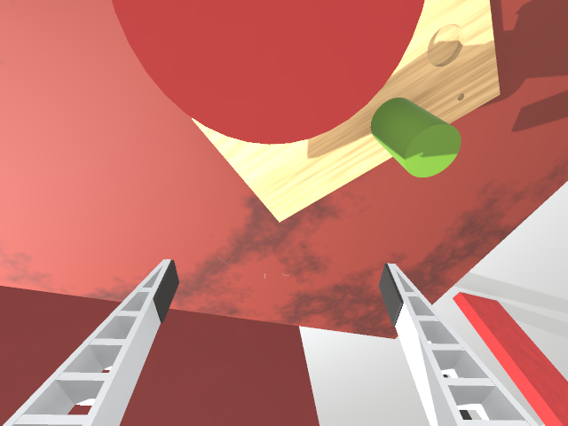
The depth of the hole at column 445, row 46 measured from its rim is 0.5 centimeters.
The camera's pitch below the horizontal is 52°.
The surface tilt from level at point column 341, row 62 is 0°.
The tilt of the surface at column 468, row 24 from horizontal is 0°.
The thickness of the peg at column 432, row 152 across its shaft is 3.3 centimeters.
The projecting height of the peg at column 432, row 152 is 5.1 centimeters.
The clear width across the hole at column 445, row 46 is 2.4 centimeters.
